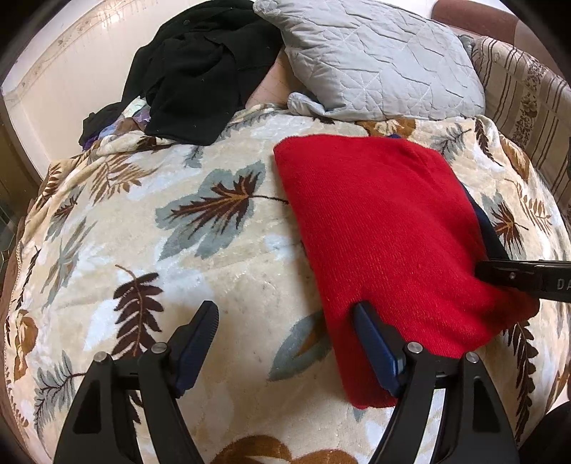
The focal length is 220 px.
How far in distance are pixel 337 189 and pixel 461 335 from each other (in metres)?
0.14

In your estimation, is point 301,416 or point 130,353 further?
point 130,353

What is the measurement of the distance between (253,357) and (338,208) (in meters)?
0.12

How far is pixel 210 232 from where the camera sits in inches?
8.38

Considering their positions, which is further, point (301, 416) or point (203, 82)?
point (203, 82)

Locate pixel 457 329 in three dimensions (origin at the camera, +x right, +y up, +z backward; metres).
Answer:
(0.101, -0.049, -0.092)

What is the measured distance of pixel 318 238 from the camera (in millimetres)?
152

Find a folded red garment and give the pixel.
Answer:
(378, 228)

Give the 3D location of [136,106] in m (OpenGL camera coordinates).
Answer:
(-0.393, 0.372, -0.392)

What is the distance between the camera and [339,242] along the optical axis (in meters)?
0.14

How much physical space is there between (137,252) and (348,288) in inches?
8.41

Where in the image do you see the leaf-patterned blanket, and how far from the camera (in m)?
(178,250), 0.200 m

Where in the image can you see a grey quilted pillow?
(375, 61)

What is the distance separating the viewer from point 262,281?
0.585 feet

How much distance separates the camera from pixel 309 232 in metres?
0.16

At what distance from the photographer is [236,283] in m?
0.18

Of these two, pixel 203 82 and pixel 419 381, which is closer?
pixel 419 381

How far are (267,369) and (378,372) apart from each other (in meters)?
0.09

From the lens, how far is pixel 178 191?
0.842ft

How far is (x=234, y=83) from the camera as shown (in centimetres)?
33.5

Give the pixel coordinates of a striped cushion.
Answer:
(521,96)
